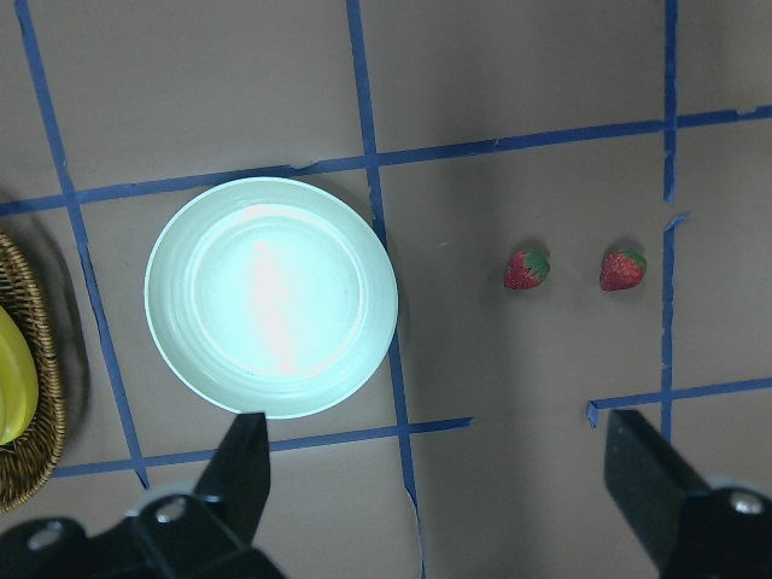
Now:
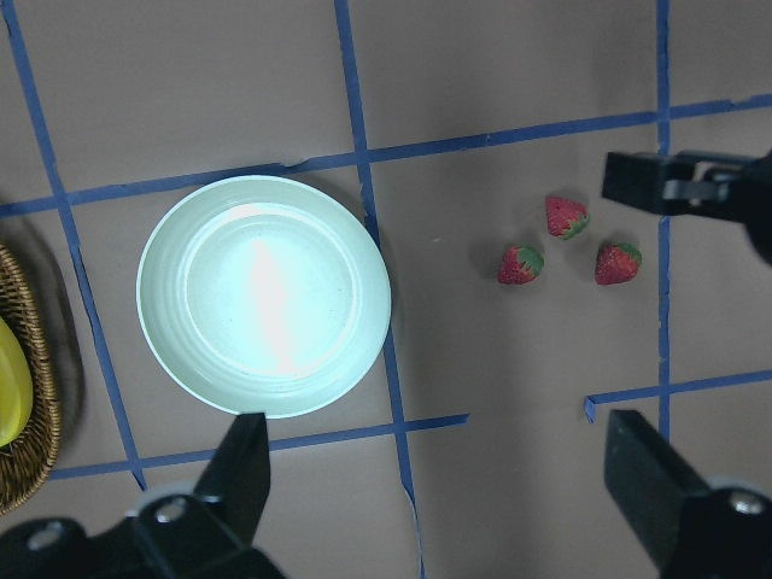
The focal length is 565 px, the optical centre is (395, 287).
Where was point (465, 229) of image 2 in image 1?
[471, 234]
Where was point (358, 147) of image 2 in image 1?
[368, 151]
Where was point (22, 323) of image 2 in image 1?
[29, 321]
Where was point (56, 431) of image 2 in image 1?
[61, 428]
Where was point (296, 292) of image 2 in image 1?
[303, 293]
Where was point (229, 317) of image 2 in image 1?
[236, 318]
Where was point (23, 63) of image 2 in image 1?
[36, 61]
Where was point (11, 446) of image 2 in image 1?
[14, 444]
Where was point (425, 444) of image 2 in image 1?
[428, 447]
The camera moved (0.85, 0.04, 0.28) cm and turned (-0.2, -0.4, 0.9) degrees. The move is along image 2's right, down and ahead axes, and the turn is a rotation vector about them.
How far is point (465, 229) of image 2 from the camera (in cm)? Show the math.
Match in image 1: (471, 234)
Lens distortion: small
With the camera's turn undone = (471, 234) rotated by (0.2, 0.4, -0.9) degrees = (474, 231)
Shift in x = 474 - 465 = 9 px, too small to triangulate
Estimated depth ≈ 46.0 cm
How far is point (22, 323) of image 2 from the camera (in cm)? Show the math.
Match in image 1: (29, 321)
Lens distortion: small
With the camera's turn undone = (29, 321) rotated by (0.2, 0.4, -0.9) degrees = (35, 325)
Shift in x = 35 - 22 = 13 px
Pixels from centre = 35 - 395 = -360 px
Depth = (focal length * move right - pixels from centre * move ahead) / shift = (565 * 0.85 - (-360) * 0.28) / 13 = (480.25 - (-100.8)) / 13 = 581.05 / 13 = 44.7 cm
